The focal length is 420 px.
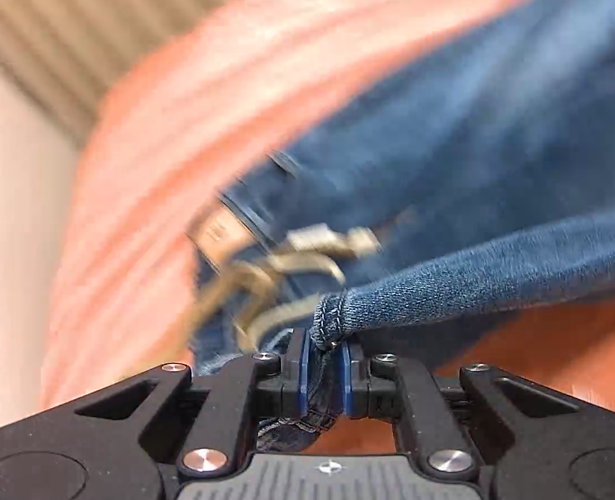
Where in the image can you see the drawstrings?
[272,269]

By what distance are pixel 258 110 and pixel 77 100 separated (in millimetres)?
1615

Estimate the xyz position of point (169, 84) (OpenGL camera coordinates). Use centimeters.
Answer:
(-32.0, 37.6, -87.1)

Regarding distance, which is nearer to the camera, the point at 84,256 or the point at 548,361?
the point at 548,361

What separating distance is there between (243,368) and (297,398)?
0.049 feet

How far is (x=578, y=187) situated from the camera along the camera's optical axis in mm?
269

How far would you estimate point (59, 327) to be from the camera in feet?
1.712

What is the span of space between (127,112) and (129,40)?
98.3cm

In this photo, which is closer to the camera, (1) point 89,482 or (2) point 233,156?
(1) point 89,482

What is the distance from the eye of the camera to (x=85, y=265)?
574 mm

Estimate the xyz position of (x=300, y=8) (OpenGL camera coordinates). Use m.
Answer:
(-0.021, 0.510, -0.781)

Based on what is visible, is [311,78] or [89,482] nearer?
[89,482]

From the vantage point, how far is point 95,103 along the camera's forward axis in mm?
1734

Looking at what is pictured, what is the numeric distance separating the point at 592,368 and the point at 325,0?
803mm

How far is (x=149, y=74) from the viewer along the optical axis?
1.050 m

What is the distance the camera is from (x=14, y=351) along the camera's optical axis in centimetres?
87.9

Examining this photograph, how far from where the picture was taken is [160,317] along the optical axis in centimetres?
42.8

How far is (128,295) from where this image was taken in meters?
0.476
